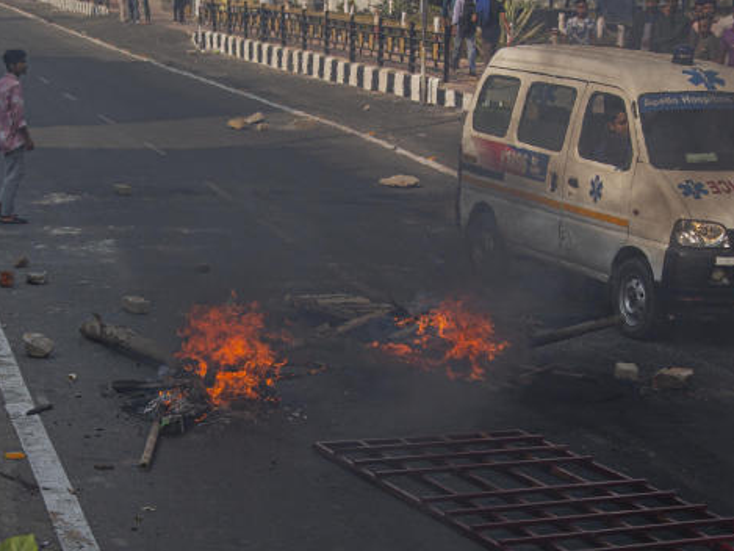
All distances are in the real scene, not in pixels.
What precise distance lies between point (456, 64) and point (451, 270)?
18.6 meters

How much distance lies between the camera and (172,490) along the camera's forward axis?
7139 mm

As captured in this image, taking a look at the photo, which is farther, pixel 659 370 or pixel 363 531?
pixel 659 370

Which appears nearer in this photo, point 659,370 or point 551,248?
point 659,370

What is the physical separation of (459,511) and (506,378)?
8.40 ft

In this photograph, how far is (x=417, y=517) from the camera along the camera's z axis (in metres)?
6.94

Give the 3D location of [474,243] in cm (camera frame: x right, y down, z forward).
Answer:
(100, -30, 1299)

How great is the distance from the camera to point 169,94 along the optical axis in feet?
92.2

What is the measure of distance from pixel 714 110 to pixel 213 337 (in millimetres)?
4368

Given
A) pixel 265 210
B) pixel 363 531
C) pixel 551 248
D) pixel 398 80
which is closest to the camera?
pixel 363 531

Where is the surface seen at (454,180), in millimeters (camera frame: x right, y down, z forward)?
(1129, -1235, 18002)

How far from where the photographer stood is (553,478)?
7620mm

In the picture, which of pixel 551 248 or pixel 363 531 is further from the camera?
pixel 551 248

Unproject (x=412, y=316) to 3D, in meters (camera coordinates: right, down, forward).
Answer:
(0.34, 0.31, 10.42)

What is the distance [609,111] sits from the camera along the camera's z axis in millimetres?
11181

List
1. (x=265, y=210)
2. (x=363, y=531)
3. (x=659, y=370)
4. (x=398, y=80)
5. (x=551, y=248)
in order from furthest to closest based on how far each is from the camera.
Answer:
(x=398, y=80)
(x=265, y=210)
(x=551, y=248)
(x=659, y=370)
(x=363, y=531)

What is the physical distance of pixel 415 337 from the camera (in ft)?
33.0

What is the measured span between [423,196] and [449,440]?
8943 millimetres

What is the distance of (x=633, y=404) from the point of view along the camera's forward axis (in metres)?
8.97

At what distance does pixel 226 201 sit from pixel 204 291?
4647mm

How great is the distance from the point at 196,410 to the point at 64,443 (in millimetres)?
857

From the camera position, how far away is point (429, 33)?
2832 centimetres

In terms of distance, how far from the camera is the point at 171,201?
1594 centimetres
